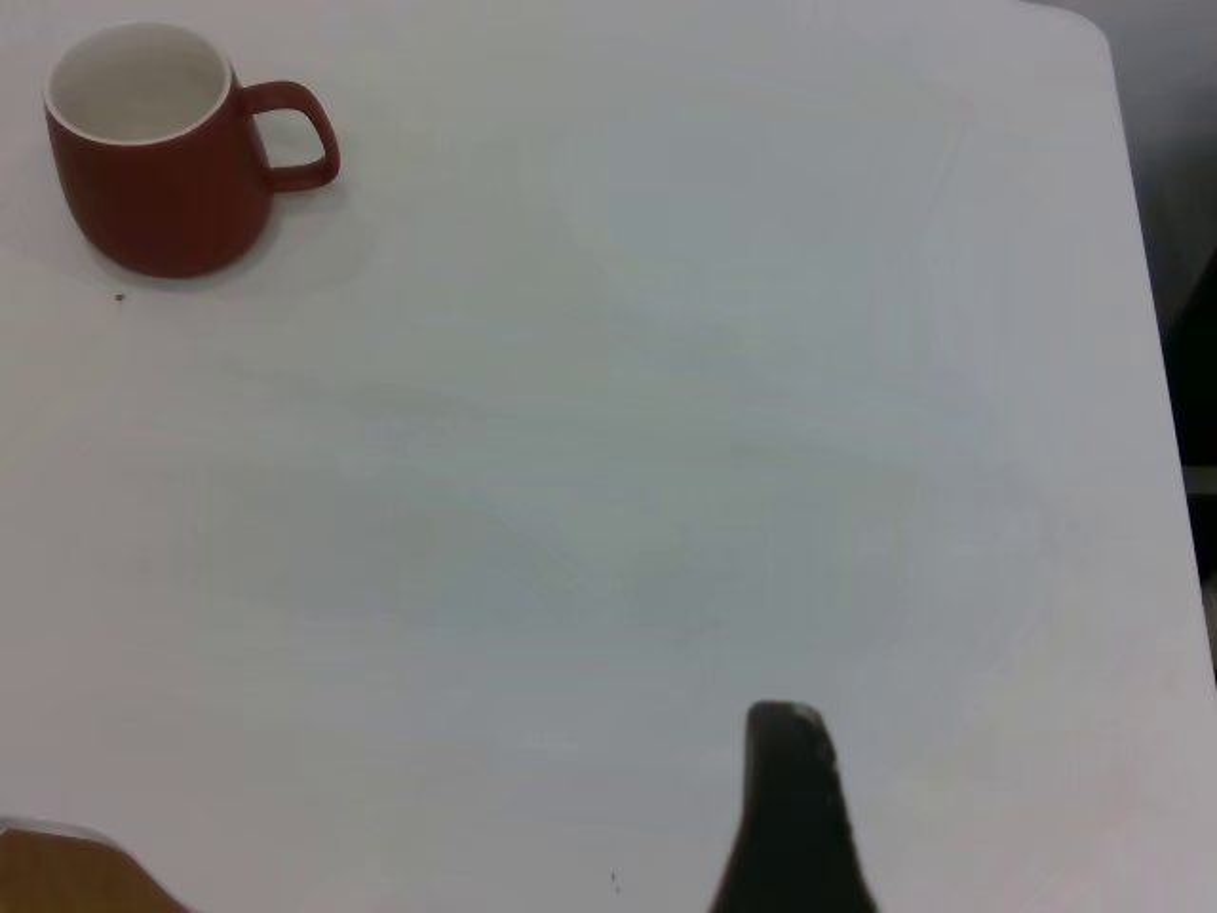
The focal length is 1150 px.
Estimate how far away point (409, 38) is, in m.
0.67
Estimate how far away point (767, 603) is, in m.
0.51
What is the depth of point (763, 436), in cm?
54.8
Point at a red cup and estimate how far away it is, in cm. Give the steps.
Pixel: (164, 193)
Edge pixels: (76, 220), (238, 82)
Apparent span = sqrt((238 - 76)^2 + (220 - 82)^2) = 213 px
Actual span ≈ 10.1 cm
Depth = focal length * actual span / apparent span = 1150 * 10.1 / 213 = 54.5 cm
